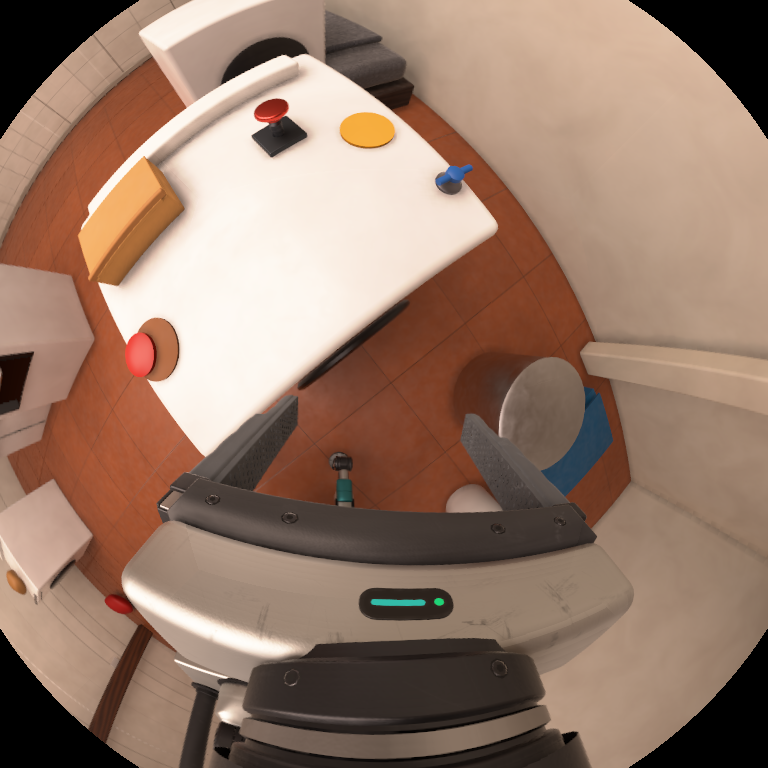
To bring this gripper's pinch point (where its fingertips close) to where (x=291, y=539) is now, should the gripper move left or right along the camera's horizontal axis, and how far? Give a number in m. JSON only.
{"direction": "left", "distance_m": 0.021}

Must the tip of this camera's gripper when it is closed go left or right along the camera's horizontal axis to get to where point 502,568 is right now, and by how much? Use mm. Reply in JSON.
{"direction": "right", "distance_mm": 30}

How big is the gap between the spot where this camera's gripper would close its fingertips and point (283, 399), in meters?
0.075

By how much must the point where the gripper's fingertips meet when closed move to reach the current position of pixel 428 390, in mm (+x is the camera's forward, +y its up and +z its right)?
(1076, -3, 212)

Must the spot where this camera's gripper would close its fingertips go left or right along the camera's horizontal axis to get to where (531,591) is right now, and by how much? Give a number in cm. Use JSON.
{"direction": "right", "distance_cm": 3.5}

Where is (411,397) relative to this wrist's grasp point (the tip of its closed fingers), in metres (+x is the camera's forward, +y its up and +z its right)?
(1.070, -0.036, 0.130)

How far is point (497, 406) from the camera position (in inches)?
35.21

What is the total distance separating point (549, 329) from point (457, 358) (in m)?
0.610

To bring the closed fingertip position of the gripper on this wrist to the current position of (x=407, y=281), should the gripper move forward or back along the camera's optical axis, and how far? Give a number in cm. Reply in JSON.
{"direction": "forward", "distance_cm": 15.7}

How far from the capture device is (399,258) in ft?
1.169

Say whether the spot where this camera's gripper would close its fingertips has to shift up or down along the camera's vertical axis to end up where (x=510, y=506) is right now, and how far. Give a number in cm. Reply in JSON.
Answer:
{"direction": "down", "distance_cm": 3.5}

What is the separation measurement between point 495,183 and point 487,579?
1.720 meters

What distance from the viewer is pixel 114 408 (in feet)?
3.452

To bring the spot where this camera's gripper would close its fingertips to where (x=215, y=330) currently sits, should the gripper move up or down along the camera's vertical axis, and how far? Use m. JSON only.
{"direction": "up", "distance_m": 0.104}

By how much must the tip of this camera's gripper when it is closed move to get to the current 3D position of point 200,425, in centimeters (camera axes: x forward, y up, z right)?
(14.5, -3.6, -27.9)

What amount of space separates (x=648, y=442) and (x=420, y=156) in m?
2.261

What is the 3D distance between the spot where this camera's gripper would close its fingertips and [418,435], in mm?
1139

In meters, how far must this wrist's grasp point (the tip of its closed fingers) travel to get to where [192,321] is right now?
0.327

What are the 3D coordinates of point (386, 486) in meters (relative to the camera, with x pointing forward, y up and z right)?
(1.332, -0.522, 0.013)

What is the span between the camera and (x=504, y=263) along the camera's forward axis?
1.238 m
